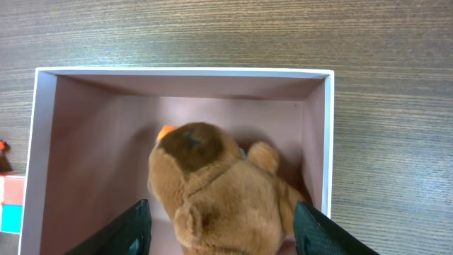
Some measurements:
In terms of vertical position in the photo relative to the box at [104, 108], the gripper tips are further down.
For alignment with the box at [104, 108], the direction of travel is left.
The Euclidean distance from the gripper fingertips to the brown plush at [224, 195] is 1.2 inches.
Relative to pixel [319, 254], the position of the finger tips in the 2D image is higher.
